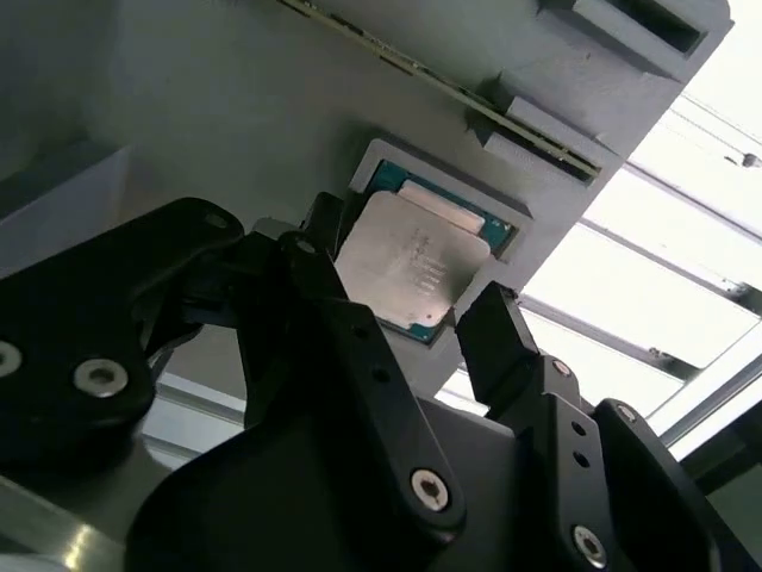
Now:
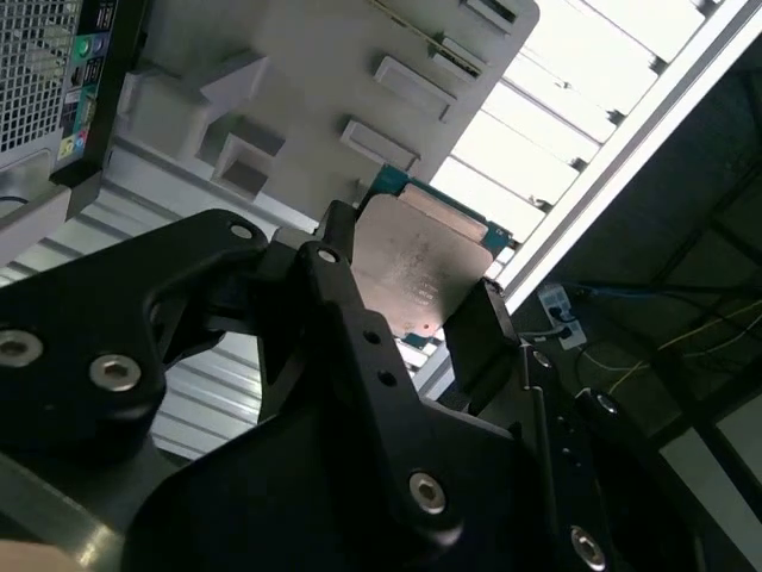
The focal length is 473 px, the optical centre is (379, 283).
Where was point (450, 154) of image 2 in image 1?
hidden
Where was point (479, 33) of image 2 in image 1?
[581, 75]
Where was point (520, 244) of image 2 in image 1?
hidden
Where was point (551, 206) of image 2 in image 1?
[696, 369]
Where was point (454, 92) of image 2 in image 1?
[522, 196]
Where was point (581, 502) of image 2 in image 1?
on the gripper
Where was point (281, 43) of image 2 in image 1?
[150, 120]
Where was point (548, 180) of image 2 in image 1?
[696, 331]
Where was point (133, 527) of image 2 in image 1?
on the gripper
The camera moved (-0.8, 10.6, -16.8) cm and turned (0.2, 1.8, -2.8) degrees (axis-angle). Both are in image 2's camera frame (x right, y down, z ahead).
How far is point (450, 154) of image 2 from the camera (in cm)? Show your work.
Match in image 1: hidden, so can't triangulate
Depth by eye ≈ 35.3 cm
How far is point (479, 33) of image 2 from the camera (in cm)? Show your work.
Match in image 1: (581, 75)
Lens distortion: small
With the camera's turn undone = (581, 75) rotated by (-0.2, -1.8, 2.8) degrees = (573, 89)
Parallax in x = 573 − 479 = 94 px
Pixels from centre = 573 − 379 = 194 px
Depth = (focal length × move right − pixels from centre × move ahead) / parallax = (473 × (-0.8) − 194 × (-16.8)) / 94 = (-378.4 − (-3259.2)) / 94 = 2880.8 / 94 = 30.6 cm
